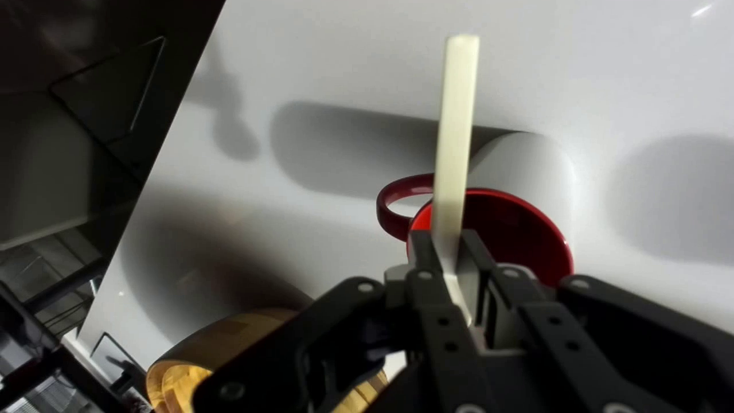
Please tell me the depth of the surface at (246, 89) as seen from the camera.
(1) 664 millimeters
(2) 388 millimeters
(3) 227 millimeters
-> 2
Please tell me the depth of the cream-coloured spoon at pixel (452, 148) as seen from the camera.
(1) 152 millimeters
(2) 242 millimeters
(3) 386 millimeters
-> 1
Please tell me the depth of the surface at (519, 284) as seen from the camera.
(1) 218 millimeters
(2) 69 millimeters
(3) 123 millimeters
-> 3
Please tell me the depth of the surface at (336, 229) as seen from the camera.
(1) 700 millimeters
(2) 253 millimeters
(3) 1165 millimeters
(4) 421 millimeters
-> 4
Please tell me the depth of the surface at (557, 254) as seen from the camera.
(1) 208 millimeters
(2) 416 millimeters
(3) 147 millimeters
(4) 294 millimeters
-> 1
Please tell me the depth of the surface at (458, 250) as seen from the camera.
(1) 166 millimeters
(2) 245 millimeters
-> 1
